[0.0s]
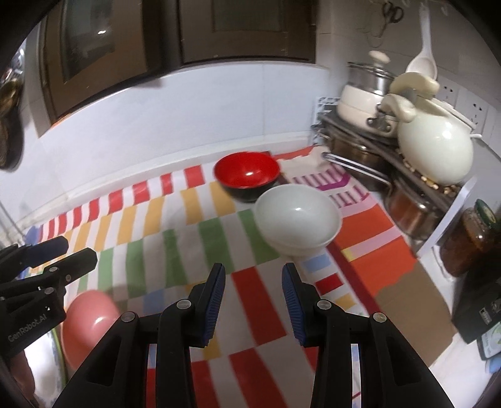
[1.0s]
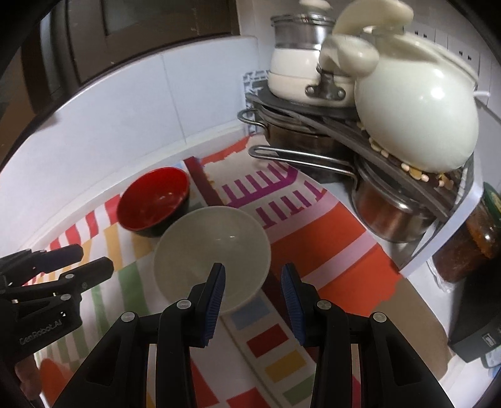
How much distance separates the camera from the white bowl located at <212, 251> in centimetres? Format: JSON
{"value_cm": 23.5}
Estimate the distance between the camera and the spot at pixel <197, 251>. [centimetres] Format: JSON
{"value_cm": 23.3}
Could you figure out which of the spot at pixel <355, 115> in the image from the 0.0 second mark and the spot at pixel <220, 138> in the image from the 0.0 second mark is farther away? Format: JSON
{"value": "spot at pixel <220, 138> in the image from the 0.0 second mark"}
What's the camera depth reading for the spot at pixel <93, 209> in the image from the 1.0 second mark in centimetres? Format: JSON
{"value_cm": 30.1}
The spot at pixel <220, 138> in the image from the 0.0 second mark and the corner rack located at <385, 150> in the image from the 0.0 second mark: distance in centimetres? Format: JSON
{"value_cm": 36.2}
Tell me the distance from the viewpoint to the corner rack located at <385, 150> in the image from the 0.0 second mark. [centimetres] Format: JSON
{"value_cm": 27.9}
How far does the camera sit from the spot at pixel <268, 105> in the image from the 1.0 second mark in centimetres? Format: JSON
{"value_cm": 26.9}
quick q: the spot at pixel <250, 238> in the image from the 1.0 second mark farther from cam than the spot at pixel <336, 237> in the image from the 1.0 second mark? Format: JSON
{"value": false}
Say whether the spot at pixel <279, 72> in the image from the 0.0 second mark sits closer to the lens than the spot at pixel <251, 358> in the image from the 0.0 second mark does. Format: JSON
{"value": false}
